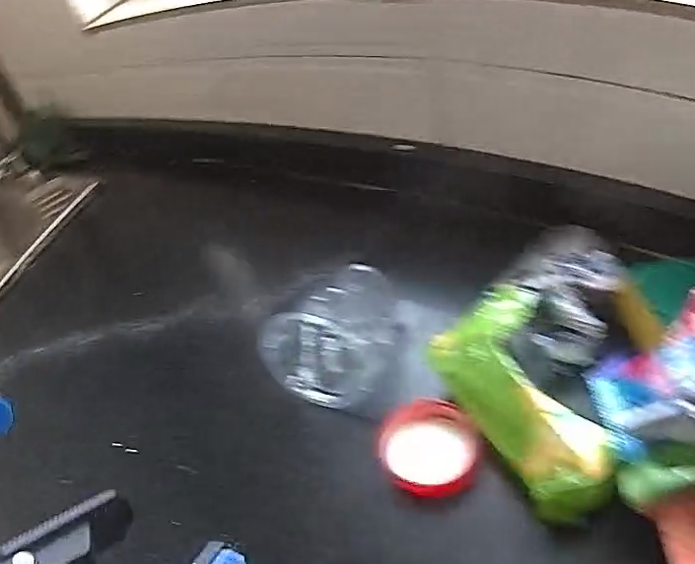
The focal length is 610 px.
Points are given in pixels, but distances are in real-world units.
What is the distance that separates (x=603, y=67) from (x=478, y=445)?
0.741 feet

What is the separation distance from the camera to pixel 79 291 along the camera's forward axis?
0.54 meters

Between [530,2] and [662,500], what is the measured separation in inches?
10.78

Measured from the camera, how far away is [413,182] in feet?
1.52

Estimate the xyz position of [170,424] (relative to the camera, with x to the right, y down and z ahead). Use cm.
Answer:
(-12.3, 9.0, 39.0)

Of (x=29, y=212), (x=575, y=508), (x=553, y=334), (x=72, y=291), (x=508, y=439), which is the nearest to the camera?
(x=575, y=508)

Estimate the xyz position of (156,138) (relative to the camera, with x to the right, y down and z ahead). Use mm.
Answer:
(-224, -167, 662)

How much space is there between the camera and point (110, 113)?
2.322 feet

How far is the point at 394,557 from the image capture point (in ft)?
0.92

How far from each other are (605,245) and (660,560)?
21.2 centimetres

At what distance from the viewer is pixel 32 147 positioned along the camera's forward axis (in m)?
0.76

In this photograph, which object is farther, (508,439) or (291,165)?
(291,165)

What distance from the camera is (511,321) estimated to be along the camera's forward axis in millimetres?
306

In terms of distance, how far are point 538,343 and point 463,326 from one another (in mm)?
43

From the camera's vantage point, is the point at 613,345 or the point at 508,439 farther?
the point at 613,345

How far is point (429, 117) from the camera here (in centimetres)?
42.6

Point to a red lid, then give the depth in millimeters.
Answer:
[428,459], 310 millimeters

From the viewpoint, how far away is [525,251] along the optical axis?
1.294 ft
